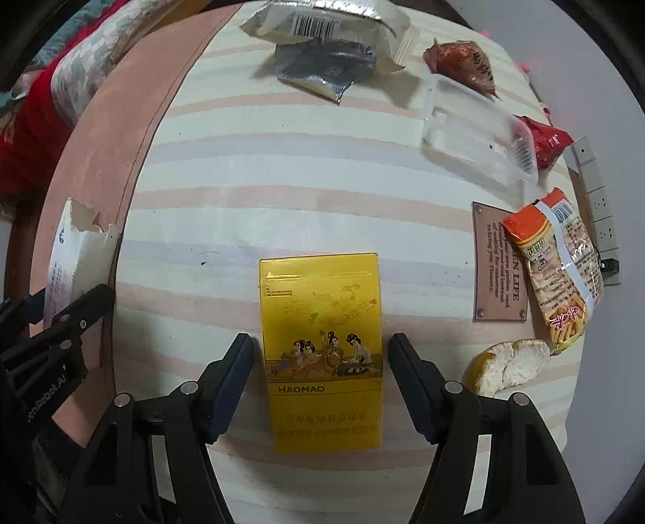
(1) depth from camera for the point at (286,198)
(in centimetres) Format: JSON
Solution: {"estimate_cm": 13.5}
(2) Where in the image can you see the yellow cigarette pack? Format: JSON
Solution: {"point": [322, 346]}
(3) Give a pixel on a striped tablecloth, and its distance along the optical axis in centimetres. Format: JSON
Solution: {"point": [282, 181], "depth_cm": 13.6}
